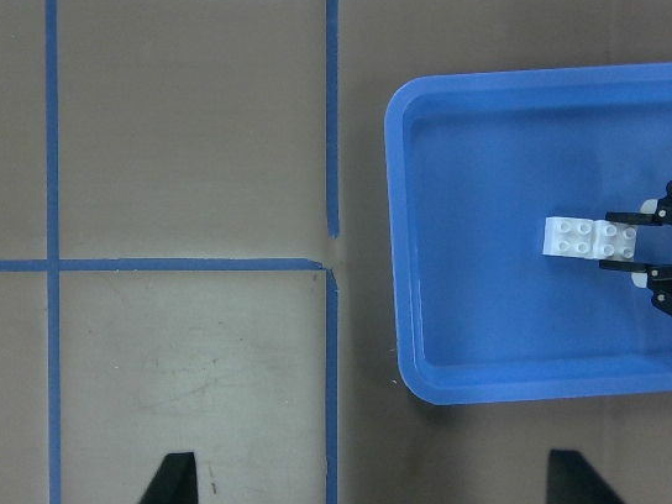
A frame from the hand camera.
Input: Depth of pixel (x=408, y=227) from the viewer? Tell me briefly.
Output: Along the camera's viewing axis, pixel (x=408, y=227) is 45.4 centimetres out.
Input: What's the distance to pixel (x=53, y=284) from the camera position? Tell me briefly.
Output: The distance from the camera to pixel (x=53, y=284) is 48.6 centimetres.
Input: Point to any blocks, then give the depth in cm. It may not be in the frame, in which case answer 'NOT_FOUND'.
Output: (x=586, y=236), 46.3 centimetres
